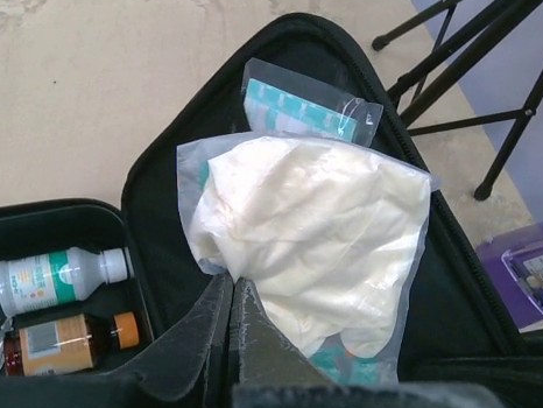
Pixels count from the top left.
Less than 12 cm from the camera: is that where pixel column 235, row 125 is? (yes/no)

no

Less than 100 cm from the camera: is that where pixel column 4, row 82 is? (yes/no)

yes

Less than 38 cm from the camera: is that where pixel column 316, row 344 is? (yes/no)

yes

